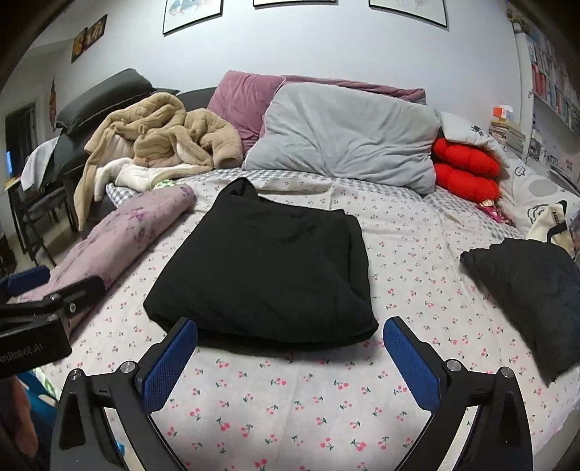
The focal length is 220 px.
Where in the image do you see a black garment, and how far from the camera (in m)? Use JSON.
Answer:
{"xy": [268, 268], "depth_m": 0.286}

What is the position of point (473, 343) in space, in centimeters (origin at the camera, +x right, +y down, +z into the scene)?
(30.2, 15.0, 25.5)

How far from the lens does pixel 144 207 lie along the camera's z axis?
45.0cm

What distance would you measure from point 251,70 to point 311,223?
1.193 metres

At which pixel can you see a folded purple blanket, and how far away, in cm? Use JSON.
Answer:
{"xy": [120, 236], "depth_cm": 36.4}

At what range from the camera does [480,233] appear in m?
0.495

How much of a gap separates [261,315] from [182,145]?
2.982 feet

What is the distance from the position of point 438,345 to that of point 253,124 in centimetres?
112.1

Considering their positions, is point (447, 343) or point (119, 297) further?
point (119, 297)

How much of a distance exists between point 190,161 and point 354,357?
37.63 inches

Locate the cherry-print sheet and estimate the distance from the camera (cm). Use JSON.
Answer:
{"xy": [305, 395], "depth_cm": 22.8}

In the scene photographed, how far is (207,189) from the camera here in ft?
1.998

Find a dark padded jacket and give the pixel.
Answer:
(529, 294)

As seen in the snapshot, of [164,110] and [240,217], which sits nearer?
[240,217]

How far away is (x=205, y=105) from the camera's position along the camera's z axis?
0.976m

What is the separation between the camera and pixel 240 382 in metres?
0.240

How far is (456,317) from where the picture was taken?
30.6 cm

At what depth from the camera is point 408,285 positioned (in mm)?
385

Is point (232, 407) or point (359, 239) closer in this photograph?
point (232, 407)

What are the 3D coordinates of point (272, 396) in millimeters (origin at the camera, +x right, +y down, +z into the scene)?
(-23, 171, 227)

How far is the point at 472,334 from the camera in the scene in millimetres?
269
